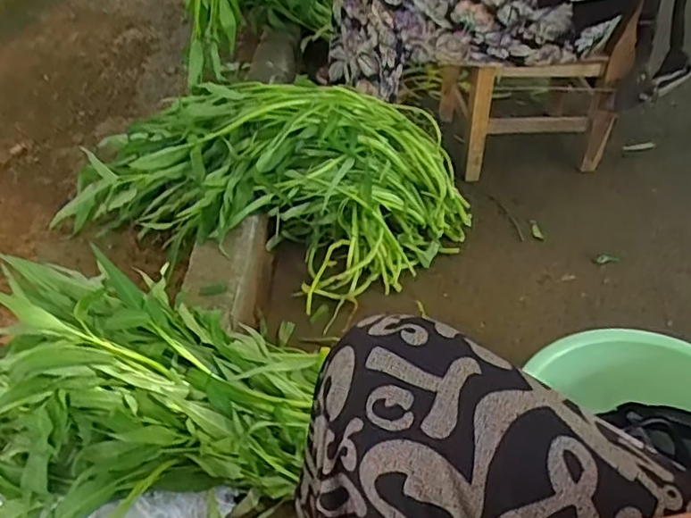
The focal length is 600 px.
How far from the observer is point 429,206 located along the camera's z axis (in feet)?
3.840

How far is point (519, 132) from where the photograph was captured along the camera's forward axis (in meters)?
1.363

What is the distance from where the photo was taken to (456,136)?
1.642m

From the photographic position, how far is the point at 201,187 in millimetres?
1009

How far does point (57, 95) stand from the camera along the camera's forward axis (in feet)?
5.327

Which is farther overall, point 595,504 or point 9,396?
point 9,396

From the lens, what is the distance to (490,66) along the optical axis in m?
1.240

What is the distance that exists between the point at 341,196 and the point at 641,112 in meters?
0.759

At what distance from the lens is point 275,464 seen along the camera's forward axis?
2.379 ft

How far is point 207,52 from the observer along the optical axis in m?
1.217

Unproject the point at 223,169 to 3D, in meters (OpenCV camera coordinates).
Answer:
(-0.205, -0.151, 1.008)

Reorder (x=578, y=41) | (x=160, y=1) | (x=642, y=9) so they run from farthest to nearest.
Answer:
(x=160, y=1) > (x=578, y=41) > (x=642, y=9)

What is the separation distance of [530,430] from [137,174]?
0.961 m

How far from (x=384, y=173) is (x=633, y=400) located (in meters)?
0.566

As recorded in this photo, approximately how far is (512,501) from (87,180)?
107.1 centimetres

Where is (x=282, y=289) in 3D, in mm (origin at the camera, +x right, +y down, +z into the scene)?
(-118, 58, 1118)

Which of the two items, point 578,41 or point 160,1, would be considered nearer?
point 578,41

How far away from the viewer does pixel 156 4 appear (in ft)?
6.768

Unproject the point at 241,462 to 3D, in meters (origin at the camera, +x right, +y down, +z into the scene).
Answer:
(-0.121, 0.236, 0.696)

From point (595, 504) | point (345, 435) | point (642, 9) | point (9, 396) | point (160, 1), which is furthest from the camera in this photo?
point (160, 1)

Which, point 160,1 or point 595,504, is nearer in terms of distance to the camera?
point 595,504

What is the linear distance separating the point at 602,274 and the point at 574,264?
0.060 metres

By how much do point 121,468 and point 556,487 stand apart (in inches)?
16.90
